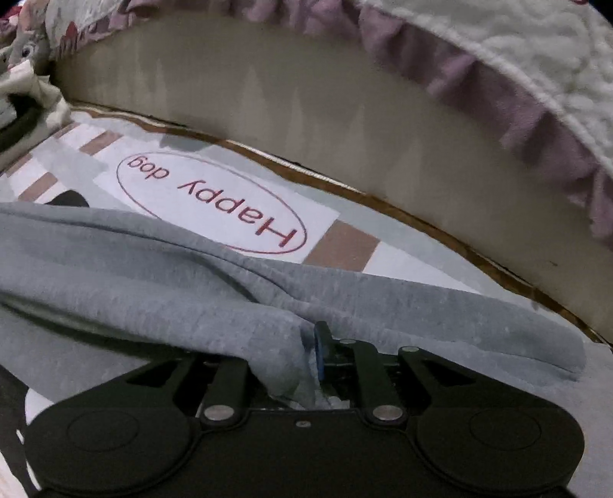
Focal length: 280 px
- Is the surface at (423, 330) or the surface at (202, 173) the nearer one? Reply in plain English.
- The surface at (423, 330) is closest.
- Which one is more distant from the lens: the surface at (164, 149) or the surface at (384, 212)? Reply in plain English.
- The surface at (164, 149) lies farther out.
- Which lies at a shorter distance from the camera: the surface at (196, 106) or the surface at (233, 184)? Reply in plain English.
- The surface at (233, 184) sits closer.
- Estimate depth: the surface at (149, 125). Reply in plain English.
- That's 0.353 m.
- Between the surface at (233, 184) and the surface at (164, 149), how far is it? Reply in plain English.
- Around 0.124 m.
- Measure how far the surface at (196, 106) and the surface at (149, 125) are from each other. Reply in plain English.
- approx 0.102 m
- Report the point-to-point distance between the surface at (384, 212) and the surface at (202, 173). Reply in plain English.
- I'd say 0.186 m.
